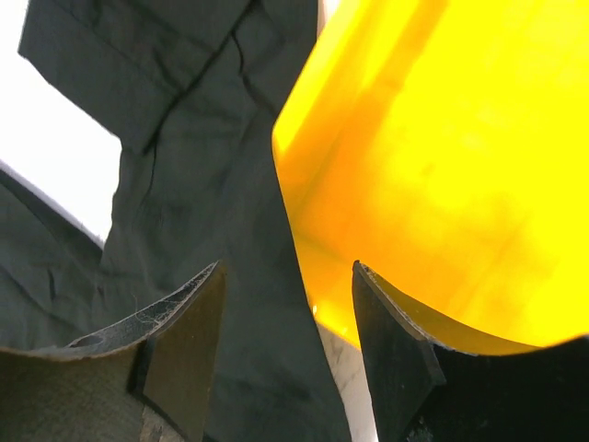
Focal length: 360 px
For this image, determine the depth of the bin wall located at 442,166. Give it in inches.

It's about 8.2 inches away.

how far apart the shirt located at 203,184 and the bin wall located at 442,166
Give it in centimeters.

~15.3 centimeters

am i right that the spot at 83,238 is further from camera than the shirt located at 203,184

Yes.

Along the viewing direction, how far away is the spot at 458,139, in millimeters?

Estimated at 206 millimeters.

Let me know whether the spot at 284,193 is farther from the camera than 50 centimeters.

No.

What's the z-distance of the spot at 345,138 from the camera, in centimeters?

Roughly 22.0 centimeters.

